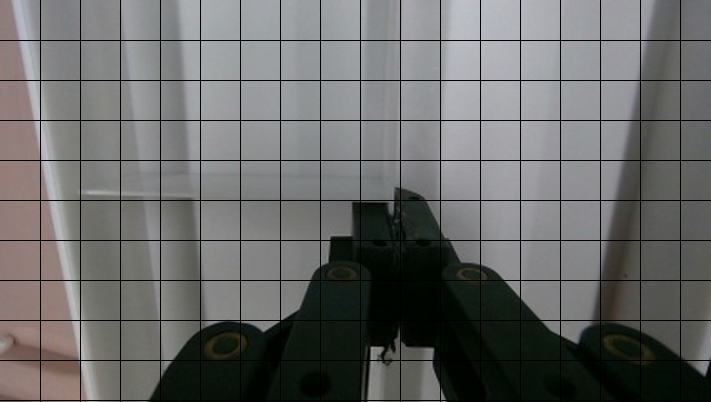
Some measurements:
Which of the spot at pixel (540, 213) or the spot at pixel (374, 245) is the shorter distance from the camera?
Between the spot at pixel (540, 213) and the spot at pixel (374, 245), the one that comes first in depth is the spot at pixel (374, 245).
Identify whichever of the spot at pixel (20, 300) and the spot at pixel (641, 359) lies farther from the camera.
Of the spot at pixel (20, 300) and the spot at pixel (641, 359), the more distant from the viewpoint is the spot at pixel (20, 300).
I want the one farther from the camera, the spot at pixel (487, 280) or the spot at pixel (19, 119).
In this photo, of the spot at pixel (487, 280) and the spot at pixel (19, 119), the more distant one is the spot at pixel (19, 119).
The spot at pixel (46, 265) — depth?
The camera sees the spot at pixel (46, 265) at a depth of 14.9 centimetres.
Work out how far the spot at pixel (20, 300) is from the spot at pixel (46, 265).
Taking depth into account, the spot at pixel (20, 300) and the spot at pixel (46, 265) are 2.3 centimetres apart.
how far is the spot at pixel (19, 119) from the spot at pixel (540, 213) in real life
In the real scene, the spot at pixel (540, 213) and the spot at pixel (19, 119) are separated by 19.2 centimetres, point to point.
